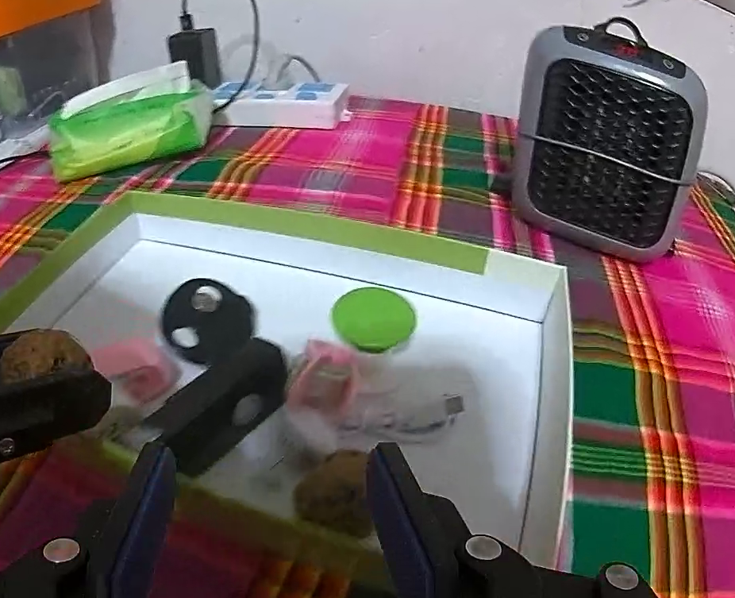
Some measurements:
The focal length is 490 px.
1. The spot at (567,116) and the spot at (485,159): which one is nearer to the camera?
the spot at (567,116)
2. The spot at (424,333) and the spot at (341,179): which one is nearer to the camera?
the spot at (424,333)
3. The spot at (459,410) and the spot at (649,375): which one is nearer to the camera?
the spot at (459,410)
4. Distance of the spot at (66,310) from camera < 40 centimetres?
yep
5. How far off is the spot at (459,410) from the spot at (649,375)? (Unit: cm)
~12 centimetres
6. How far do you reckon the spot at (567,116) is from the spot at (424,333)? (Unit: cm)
~16 centimetres
